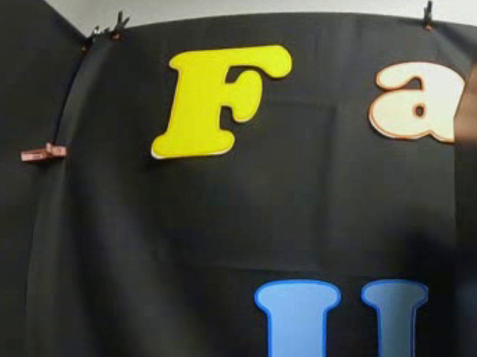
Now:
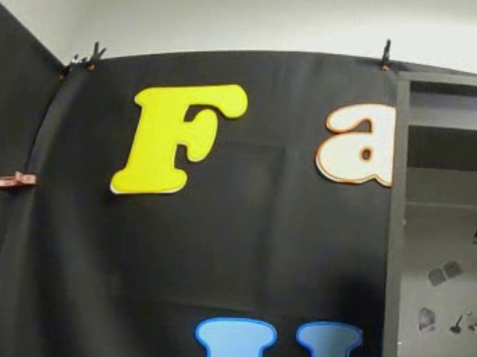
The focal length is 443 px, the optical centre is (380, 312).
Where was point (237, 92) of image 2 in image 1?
[279, 52]
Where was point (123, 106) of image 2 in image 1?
[156, 71]
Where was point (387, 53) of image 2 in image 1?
[428, 13]
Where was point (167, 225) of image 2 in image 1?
[215, 189]
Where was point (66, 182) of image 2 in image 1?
[100, 151]
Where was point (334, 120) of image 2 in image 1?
[383, 77]
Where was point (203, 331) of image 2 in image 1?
[262, 295]
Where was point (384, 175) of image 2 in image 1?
[439, 131]
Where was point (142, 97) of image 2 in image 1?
[178, 61]
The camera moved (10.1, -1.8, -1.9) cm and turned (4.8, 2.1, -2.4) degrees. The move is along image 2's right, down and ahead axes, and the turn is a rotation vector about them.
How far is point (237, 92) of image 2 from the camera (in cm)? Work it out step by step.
Same point in image 1: (279, 52)
Lens distortion: too large to triangulate
Estimated depth ~ 89.4 cm
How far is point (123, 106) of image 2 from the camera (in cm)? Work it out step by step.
Same point in image 1: (156, 71)
Lens distortion: too large to triangulate
Estimated depth ~ 82.0 cm
